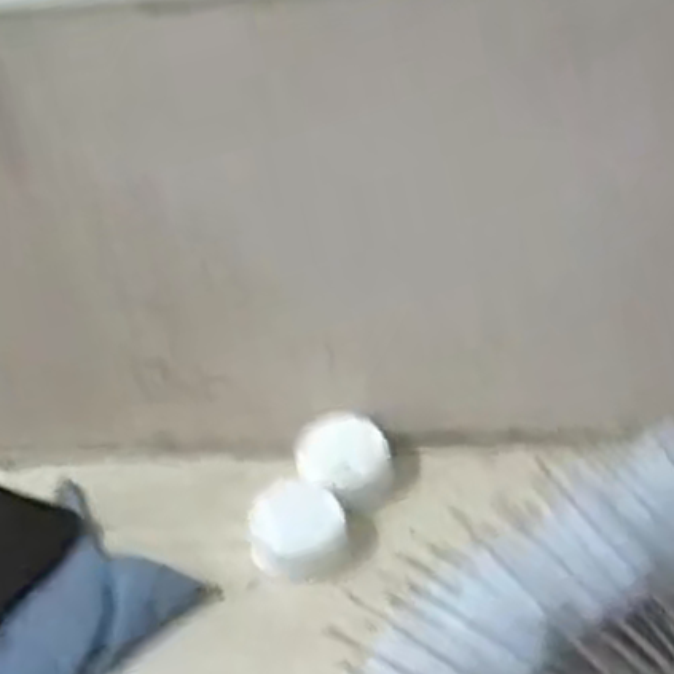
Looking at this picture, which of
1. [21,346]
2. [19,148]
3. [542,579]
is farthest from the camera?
[21,346]

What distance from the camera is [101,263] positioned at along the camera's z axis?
0.596 m

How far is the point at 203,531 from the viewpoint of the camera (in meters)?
0.652

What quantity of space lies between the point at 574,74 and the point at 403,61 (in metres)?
0.075

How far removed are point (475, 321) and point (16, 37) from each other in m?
0.259

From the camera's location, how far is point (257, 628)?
1.886 ft

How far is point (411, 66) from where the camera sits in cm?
54.6

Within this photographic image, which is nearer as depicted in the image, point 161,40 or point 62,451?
point 161,40

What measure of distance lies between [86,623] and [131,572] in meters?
0.034

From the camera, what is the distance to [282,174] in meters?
0.572

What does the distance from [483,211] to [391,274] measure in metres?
0.056

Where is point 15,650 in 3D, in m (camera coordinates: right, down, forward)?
(-0.156, 0.152, 0.569)

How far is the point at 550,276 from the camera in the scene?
606 mm

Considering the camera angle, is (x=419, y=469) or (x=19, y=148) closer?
(x=19, y=148)

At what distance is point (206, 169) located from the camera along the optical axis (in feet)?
1.861

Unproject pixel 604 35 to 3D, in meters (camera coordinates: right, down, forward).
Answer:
(0.113, -0.127, 0.521)

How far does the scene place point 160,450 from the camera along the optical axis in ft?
2.218

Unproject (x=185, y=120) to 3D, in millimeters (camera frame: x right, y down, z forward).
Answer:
(-68, -97, 552)

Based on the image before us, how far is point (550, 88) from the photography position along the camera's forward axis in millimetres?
542

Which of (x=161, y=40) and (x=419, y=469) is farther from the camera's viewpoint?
(x=419, y=469)

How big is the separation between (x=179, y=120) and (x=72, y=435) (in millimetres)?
209

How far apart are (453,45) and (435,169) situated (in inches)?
2.34

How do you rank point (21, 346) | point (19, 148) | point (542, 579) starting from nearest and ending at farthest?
point (542, 579)
point (19, 148)
point (21, 346)
